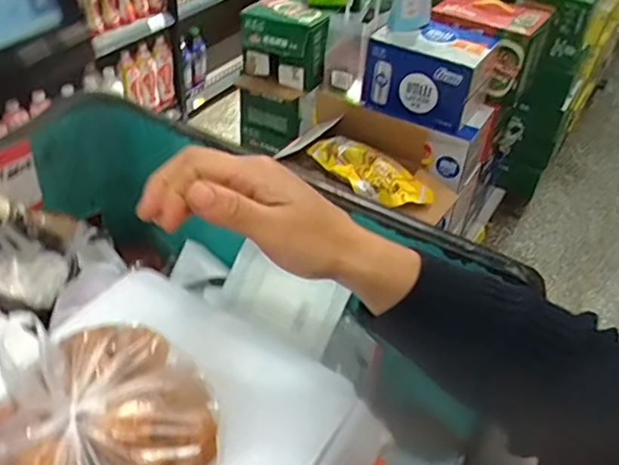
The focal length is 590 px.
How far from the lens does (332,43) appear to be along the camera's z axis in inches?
63.89

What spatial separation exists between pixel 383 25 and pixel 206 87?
1466 mm

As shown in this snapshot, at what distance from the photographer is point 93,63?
7.449 ft

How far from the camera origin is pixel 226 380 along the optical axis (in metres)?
0.487

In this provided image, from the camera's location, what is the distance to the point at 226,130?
269.5cm

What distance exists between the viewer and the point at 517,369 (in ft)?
1.242

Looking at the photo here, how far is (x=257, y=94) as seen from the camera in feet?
5.647

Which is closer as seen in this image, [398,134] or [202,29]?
[398,134]

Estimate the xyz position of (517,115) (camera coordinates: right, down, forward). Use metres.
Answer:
(0.679, -0.383, 1.926)

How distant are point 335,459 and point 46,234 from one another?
363 mm

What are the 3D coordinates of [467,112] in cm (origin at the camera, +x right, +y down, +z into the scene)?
(46.0, -34.8, 171.5)

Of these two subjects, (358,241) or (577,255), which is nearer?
(358,241)

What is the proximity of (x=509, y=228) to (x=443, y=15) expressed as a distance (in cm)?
105.8

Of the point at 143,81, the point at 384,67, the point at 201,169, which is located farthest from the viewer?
the point at 143,81

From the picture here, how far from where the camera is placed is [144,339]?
17.00 inches

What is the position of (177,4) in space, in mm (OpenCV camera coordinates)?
(-541, -933, 2411)

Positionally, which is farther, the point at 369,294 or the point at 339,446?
the point at 339,446

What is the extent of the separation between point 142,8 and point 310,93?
1.019 m

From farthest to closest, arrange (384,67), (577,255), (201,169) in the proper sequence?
(577,255) → (384,67) → (201,169)

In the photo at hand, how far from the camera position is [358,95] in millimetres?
1574

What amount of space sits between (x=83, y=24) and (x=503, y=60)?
150.8 cm

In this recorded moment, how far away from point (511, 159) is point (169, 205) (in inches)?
78.10

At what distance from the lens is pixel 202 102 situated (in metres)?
2.779
